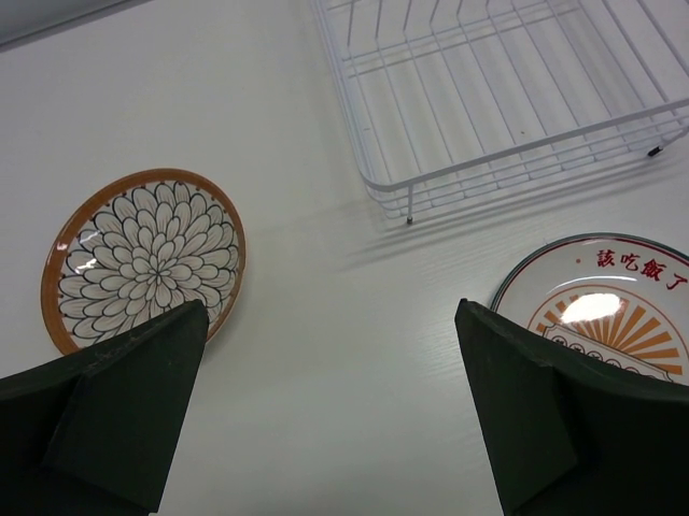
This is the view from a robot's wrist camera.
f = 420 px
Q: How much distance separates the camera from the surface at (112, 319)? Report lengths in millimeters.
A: 401
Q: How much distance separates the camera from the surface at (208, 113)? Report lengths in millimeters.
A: 483
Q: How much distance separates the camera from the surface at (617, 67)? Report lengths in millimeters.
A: 422
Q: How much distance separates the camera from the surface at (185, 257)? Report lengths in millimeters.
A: 415
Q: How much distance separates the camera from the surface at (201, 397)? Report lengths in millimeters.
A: 372
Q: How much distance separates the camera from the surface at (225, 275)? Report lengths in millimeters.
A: 395
